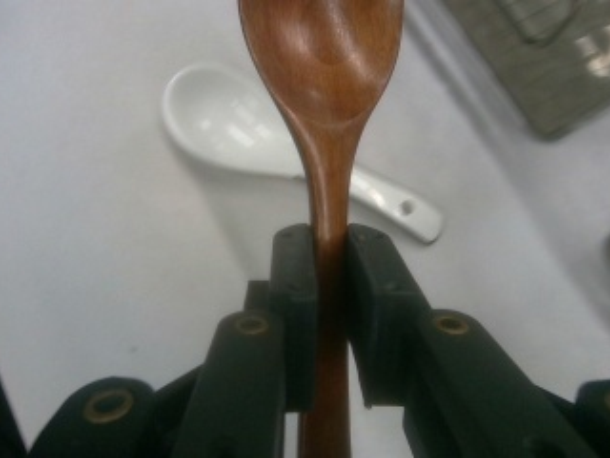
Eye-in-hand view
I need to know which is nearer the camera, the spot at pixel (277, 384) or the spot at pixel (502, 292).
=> The spot at pixel (277, 384)
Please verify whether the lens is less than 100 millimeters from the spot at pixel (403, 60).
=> Nope
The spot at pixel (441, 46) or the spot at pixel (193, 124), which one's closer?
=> The spot at pixel (193, 124)
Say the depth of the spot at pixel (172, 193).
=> 191 millimeters
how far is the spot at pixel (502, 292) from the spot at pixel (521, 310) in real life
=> 11 millimeters
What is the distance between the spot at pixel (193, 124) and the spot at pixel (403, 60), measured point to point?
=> 109 millimeters
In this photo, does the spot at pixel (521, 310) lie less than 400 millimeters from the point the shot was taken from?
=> Yep
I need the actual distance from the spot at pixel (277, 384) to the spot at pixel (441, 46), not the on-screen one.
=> 203 millimeters
